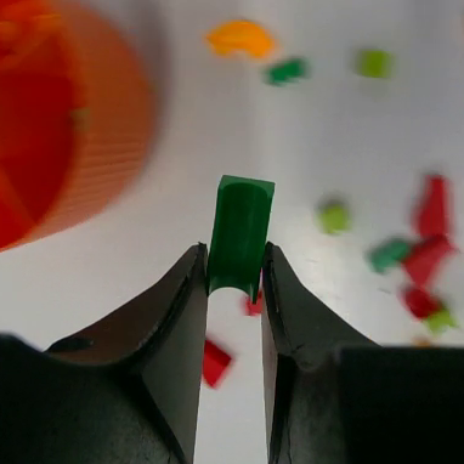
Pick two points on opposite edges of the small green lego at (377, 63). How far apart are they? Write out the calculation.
Actual size ~ 1.9 cm
Endpoints: (359, 61), (391, 65)
Size in pixels = sqrt((391 - 359)**2 + (65 - 61)**2) = 32 px
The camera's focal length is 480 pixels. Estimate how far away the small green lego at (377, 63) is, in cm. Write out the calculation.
Distance from the camera = focal length * actual size / size in pixels = 480 * 1.9 / 32 = 28.5 cm
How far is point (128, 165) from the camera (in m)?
0.28
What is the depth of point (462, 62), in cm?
26.5
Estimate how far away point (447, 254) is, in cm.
28.1
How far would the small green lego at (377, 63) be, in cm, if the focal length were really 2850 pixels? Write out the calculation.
Distance from the camera = focal length * actual size / size in pixels = 2850 * 1.9 / 32 = 169.2 cm
